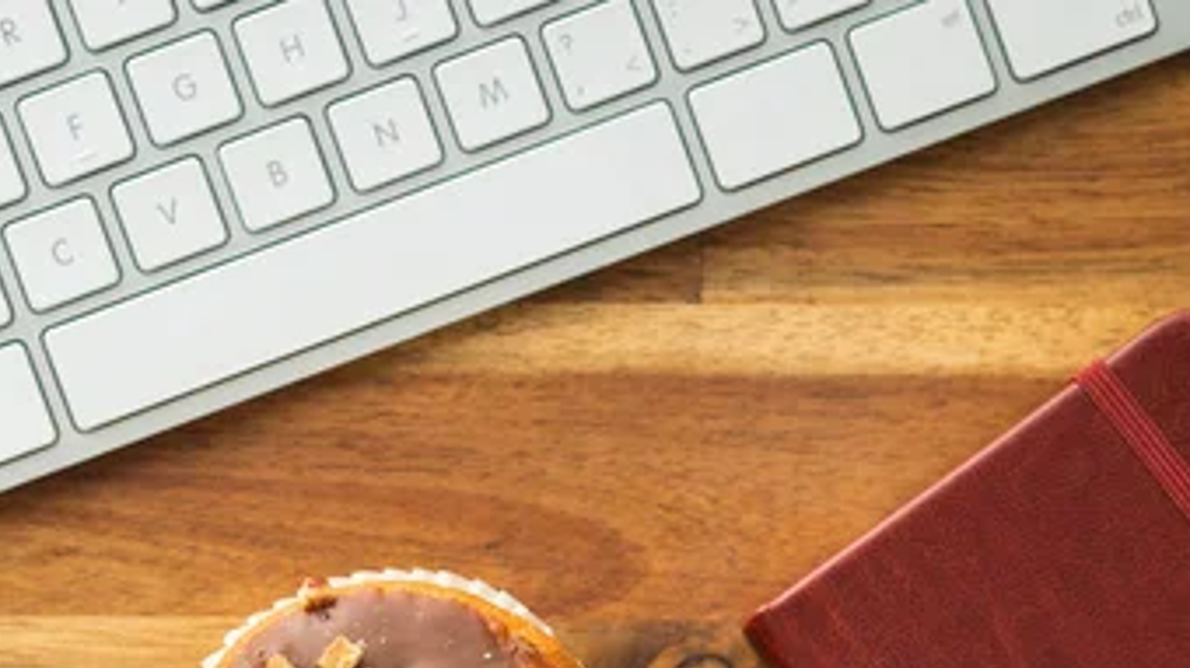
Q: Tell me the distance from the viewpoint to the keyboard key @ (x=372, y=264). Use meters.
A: Looks like 0.614 meters.
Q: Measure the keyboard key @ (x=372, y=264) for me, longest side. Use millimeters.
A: around 105 millimeters
